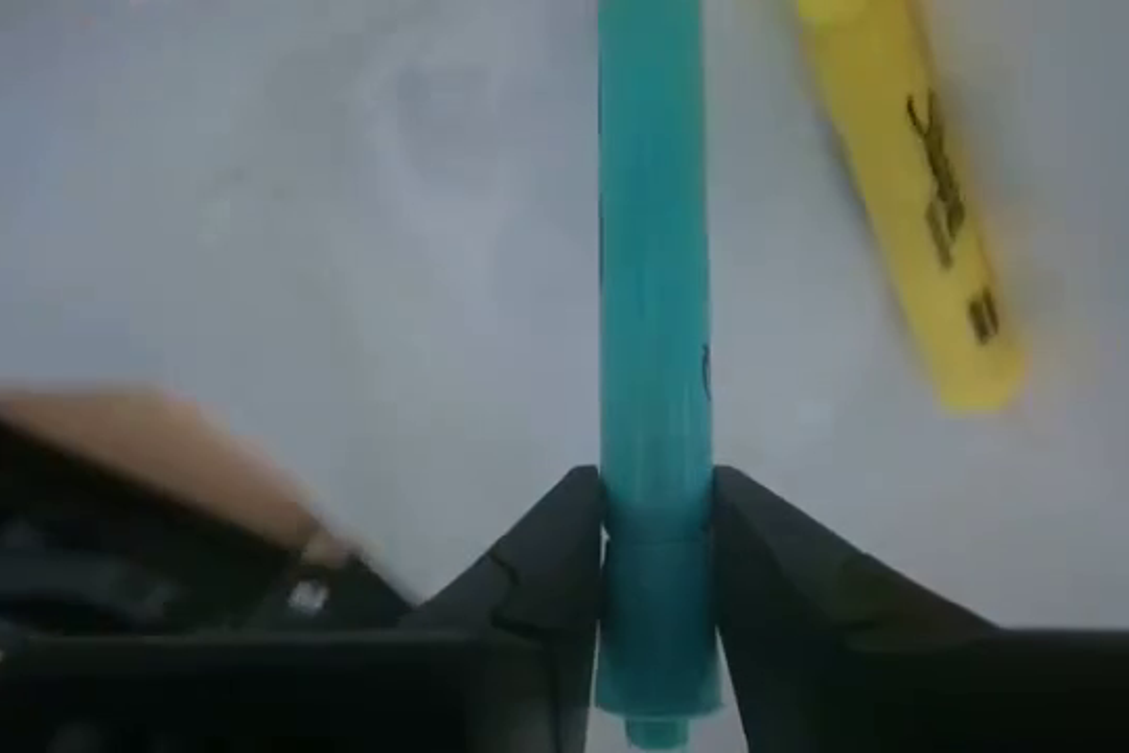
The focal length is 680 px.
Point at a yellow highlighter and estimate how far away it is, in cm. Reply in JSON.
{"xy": [864, 44], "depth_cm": 13.1}
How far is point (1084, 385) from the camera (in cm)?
17.8
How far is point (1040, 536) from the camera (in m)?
0.207
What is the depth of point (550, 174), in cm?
14.8
